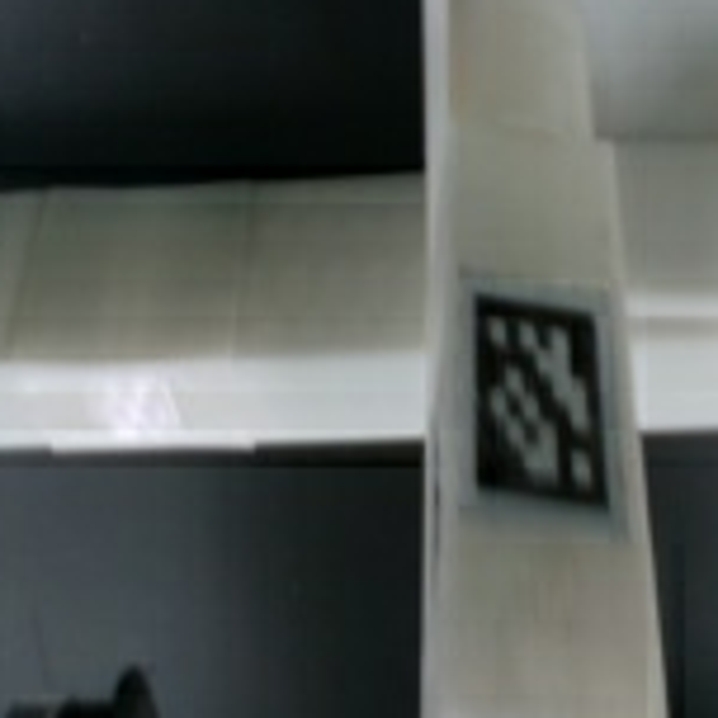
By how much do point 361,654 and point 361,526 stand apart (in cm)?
4.7

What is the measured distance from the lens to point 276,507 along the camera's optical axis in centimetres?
25.6

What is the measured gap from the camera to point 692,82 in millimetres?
155

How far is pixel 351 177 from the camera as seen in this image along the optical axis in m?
0.184

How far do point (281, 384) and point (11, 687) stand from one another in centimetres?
19.8

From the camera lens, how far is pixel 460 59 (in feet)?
0.453

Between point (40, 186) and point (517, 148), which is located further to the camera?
point (40, 186)

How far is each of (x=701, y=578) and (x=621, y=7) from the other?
15.8cm

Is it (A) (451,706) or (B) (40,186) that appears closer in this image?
(A) (451,706)

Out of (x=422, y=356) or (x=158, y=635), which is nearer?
(x=422, y=356)

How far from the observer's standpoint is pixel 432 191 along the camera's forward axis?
0.135m

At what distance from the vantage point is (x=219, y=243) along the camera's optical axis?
0.184 metres

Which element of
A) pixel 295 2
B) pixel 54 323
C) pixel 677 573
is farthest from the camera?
pixel 677 573

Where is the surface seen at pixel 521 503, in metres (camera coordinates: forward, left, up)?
(0.108, -0.024, -0.012)

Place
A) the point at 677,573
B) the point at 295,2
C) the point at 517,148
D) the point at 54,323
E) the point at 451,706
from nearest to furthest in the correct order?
the point at 451,706
the point at 517,148
the point at 295,2
the point at 54,323
the point at 677,573

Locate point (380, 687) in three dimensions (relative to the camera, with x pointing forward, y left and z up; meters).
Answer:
(0.300, -0.009, -0.074)

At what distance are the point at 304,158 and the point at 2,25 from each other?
0.067 meters

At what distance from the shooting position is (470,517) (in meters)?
0.107

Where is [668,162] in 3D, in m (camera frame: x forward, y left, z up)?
(0.161, -0.069, 0.025)

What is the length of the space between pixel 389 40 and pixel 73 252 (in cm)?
8.4

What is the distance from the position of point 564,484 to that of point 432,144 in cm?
4.4

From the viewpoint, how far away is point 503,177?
0.127 metres

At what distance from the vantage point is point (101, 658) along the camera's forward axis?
0.302 meters
